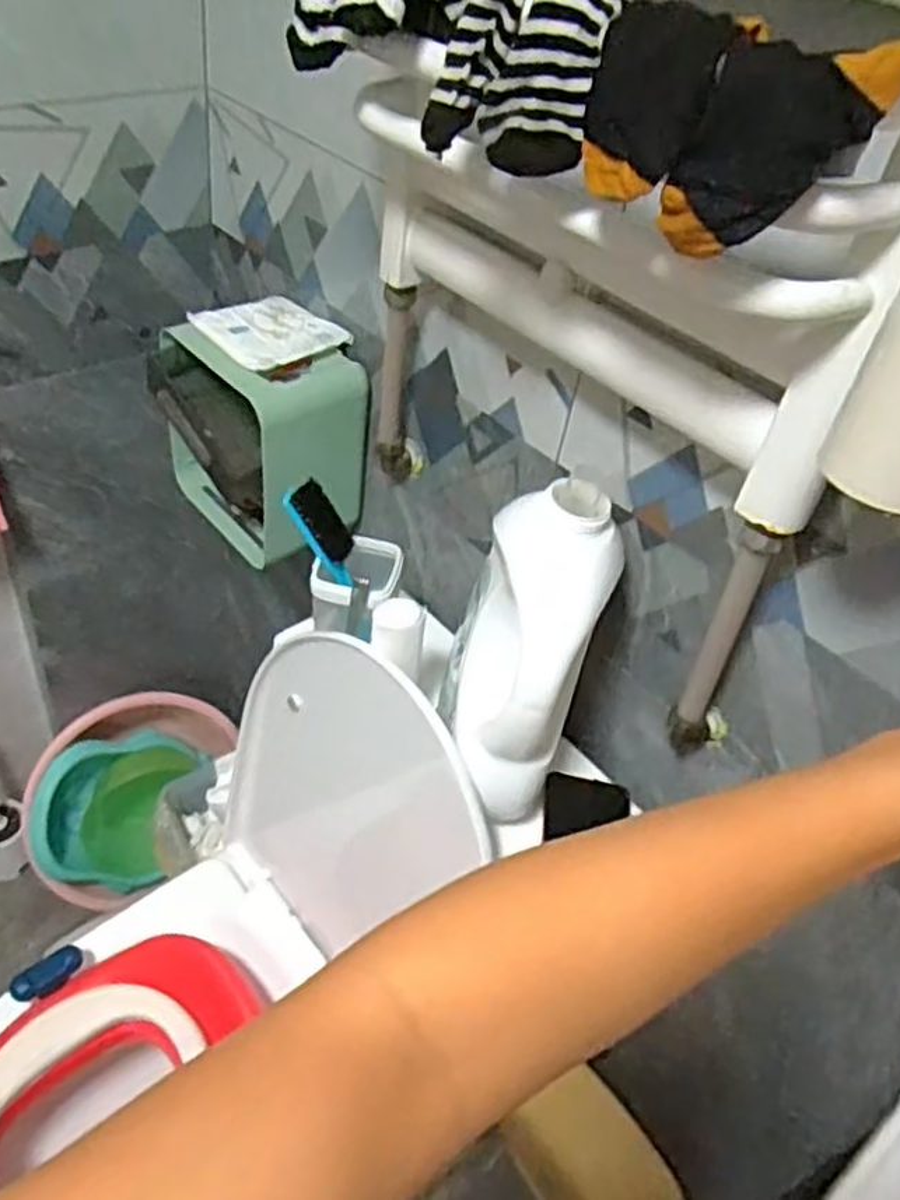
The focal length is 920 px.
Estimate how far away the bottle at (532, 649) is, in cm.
71.2
